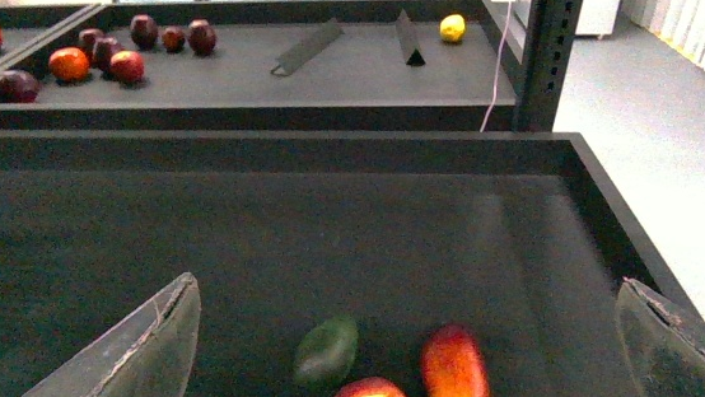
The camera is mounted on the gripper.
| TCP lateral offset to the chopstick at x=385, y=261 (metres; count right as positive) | No chopstick visible. |
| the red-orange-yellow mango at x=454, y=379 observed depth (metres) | 0.485 |
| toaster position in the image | No toaster in view. |
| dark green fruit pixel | x=328, y=350 |
